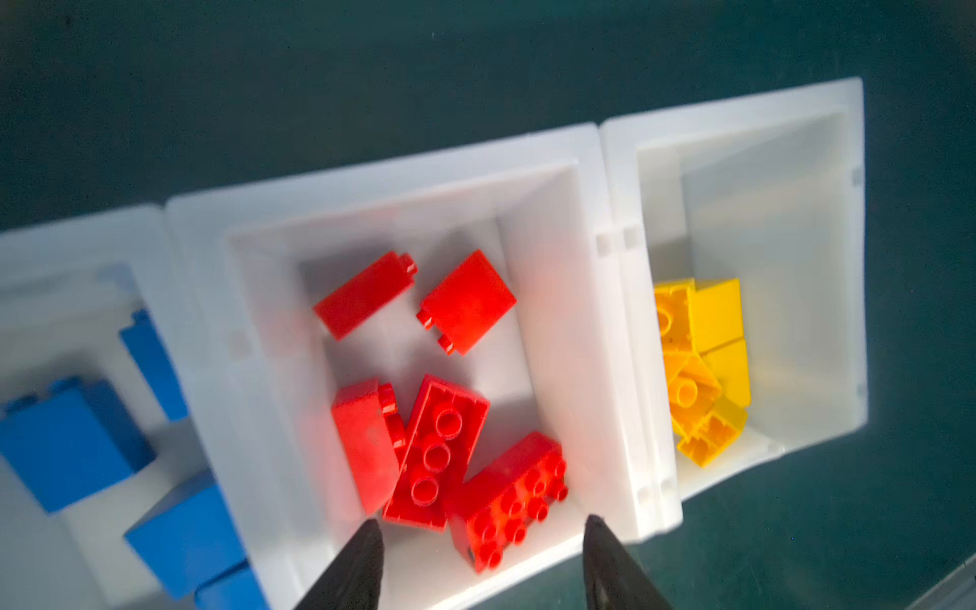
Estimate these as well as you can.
Q1. To grasp the small red lego at (473, 297), what opening width is needed?
(a) 3.0 inches
(b) 1.5 inches
(c) 2.1 inches
(d) 1.1 inches
A1. b

Q2. How far from the camera would you say the small red lego at (473, 297) is?
(a) 6.5 inches
(b) 3.0 inches
A2. a

Q3. Can you estimate how far the long red lego at (449, 414) is from the blue brick at (140, 337)?
(a) 3.0 inches
(b) 5.0 inches
A3. b

